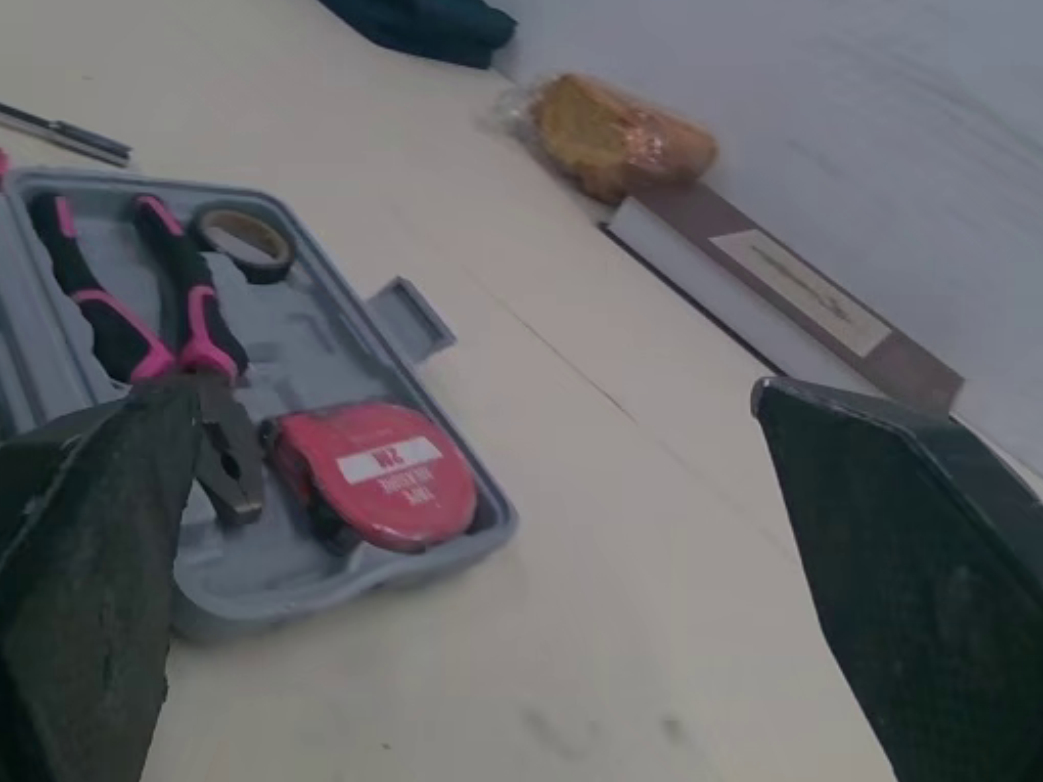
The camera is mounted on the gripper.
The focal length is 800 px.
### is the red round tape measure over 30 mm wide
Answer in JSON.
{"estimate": true}

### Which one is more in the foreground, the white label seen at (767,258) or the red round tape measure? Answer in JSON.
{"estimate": "red round tape measure"}

